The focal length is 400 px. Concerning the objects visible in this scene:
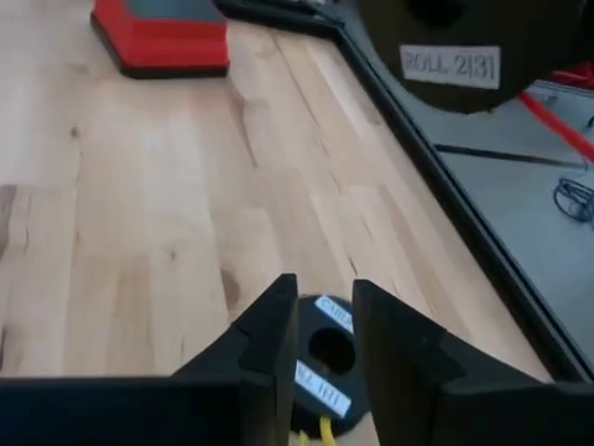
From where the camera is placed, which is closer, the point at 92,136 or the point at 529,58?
the point at 529,58

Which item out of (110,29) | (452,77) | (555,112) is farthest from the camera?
(555,112)

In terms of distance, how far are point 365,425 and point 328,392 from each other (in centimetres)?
4.7

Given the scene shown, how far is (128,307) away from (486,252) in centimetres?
28.6

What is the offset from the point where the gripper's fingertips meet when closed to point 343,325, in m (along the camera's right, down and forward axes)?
(0.017, 0.037, 0.111)

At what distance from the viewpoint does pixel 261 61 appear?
476mm

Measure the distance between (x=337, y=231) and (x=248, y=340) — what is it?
0.255 meters

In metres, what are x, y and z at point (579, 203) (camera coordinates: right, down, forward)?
(1.551, -0.105, 2.214)

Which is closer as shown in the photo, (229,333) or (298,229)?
(229,333)

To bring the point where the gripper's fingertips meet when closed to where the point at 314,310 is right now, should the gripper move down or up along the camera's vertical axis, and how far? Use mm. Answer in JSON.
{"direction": "down", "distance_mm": 29}

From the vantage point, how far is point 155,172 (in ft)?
0.979

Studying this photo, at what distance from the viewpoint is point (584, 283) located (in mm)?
1734

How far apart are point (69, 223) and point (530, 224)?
2078mm

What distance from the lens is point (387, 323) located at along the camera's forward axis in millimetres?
78

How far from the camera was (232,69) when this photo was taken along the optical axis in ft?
1.435

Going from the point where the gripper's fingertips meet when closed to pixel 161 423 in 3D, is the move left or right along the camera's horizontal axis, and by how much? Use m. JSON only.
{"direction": "left", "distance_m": 0.020}

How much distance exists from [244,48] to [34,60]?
0.746 feet

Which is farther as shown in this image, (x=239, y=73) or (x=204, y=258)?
(x=239, y=73)

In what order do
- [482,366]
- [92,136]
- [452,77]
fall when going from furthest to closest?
[92,136]
[452,77]
[482,366]

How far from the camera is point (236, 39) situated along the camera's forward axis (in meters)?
0.493

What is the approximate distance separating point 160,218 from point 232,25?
0.350 metres

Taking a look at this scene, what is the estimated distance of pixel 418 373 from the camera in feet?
0.215

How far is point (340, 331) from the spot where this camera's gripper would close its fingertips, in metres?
0.116

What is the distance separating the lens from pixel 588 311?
1.603 meters

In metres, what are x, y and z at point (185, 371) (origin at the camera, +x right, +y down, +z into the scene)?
(-0.017, 0.023, 0.060)

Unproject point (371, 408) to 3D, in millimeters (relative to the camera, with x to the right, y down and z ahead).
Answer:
(17, 41, 89)

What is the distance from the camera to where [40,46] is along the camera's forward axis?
1.167 feet
